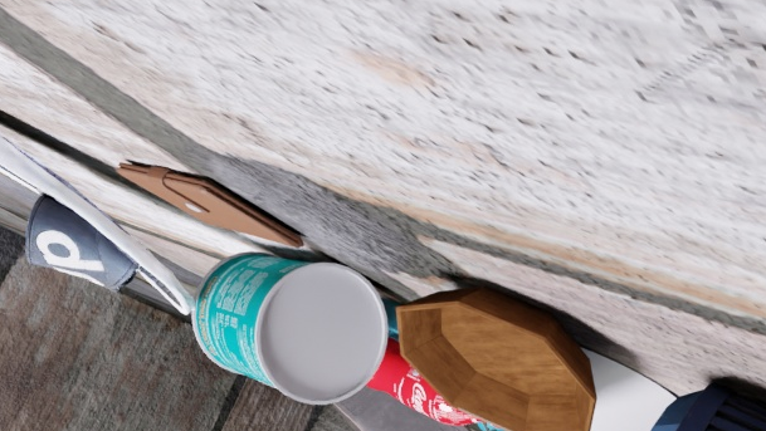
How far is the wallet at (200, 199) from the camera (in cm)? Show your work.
Opposite edges: (136, 162), (292, 248)
Actual size ≈ 11.9 cm
Size in the image = √((292 − 136)² + (248 − 162)²) = 178 px
Focal length ≈ 1150 px
Depth = focal length × actual size ÷ size in the image = 1150 × 11.9 ÷ 178 = 76.9 cm
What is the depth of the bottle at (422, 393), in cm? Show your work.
Opposite edges: (377, 370), (483, 422)
Actual size ≈ 8.8 cm
Size in the image = √((483 − 377)² + (422 − 370)²) = 118 px
Depth = focal length × actual size ÷ size in the image = 1150 × 8.8 ÷ 118 = 85.8 cm
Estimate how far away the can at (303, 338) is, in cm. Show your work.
Opposite edges: (192, 328), (389, 328)
Actual size ≈ 14.8 cm
Size in the image = 389 − 192 = 197 px
Depth = focal length × actual size ÷ size in the image = 1150 × 14.8 ÷ 197 = 86.4 cm
